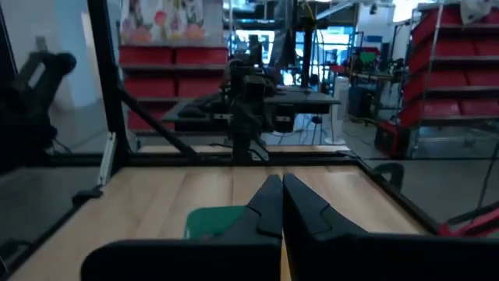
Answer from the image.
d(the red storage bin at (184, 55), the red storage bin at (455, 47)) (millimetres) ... 2869
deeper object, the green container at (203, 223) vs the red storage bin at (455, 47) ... red storage bin
